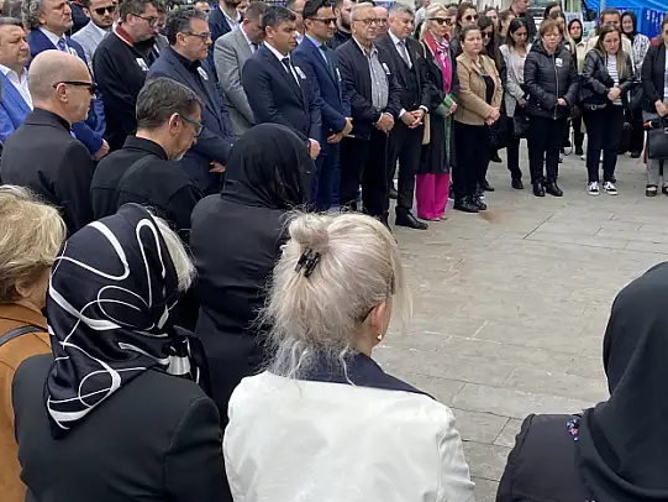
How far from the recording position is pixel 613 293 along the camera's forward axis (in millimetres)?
6527

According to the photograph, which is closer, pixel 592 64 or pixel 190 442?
pixel 190 442

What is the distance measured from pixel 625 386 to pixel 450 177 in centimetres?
773

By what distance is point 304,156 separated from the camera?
3.51m

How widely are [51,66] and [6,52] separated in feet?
4.89

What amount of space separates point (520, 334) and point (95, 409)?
4246 millimetres

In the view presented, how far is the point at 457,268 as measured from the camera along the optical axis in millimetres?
7275

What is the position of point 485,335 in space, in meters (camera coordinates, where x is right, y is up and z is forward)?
(0.94, -0.53, 5.87)

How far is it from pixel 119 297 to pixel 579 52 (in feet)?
30.5

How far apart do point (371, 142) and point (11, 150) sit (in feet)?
14.1

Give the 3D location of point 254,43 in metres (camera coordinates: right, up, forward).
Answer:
(-0.59, 1.56, 7.35)

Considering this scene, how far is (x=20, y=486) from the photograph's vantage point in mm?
2438

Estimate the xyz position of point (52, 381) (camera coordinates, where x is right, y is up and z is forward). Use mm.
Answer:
(-558, -261, 2000)

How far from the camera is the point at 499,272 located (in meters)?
7.15

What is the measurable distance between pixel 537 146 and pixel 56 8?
16.1 ft

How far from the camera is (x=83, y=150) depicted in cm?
424

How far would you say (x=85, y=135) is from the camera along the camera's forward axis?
6.14 meters

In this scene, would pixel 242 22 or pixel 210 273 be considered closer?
pixel 210 273

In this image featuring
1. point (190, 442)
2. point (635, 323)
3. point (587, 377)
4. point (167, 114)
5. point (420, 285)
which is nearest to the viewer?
point (635, 323)

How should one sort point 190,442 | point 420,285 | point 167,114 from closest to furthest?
point 190,442 → point 167,114 → point 420,285

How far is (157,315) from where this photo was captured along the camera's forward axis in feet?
7.09

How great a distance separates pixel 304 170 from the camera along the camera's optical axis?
3.50 metres

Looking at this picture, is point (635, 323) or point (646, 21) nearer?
point (635, 323)
